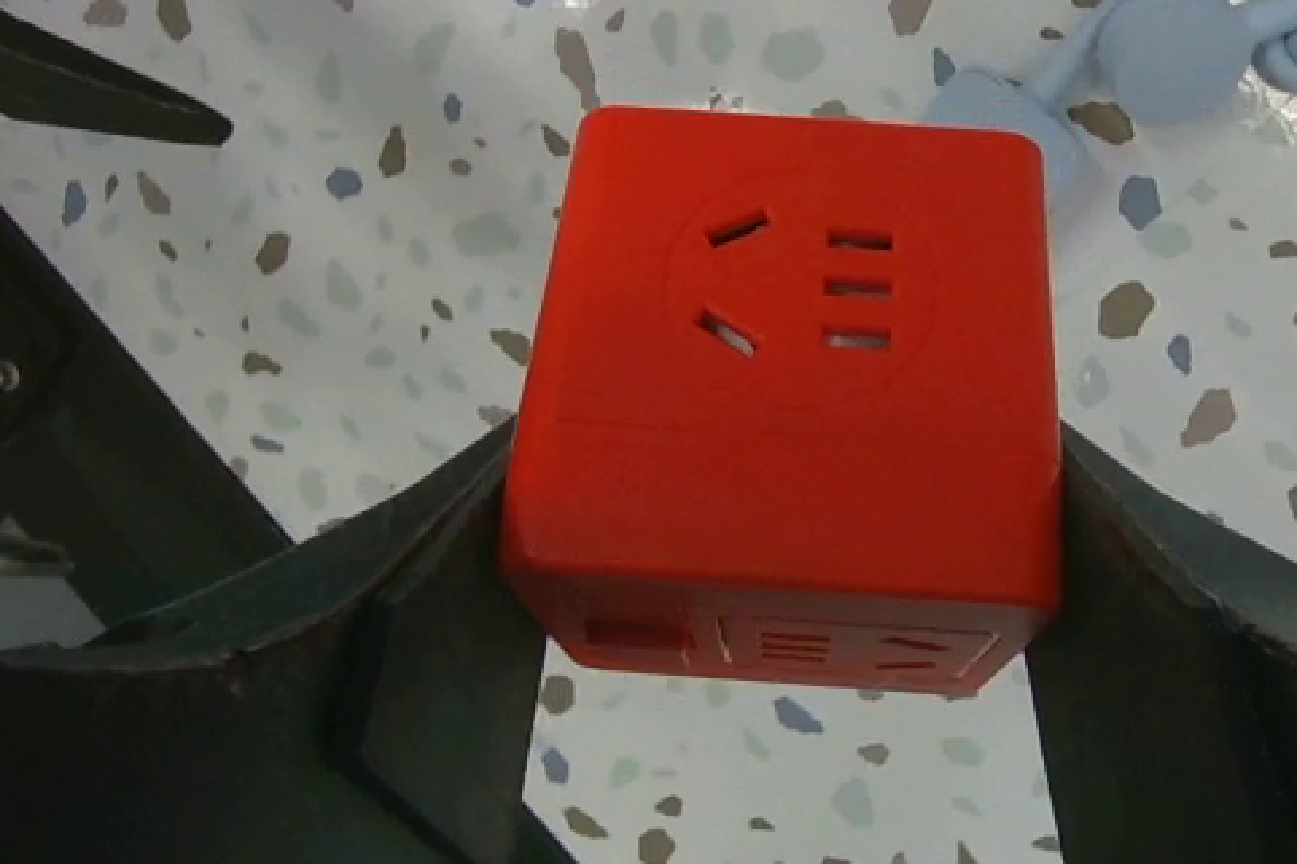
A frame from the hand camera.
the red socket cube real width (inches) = 2.3
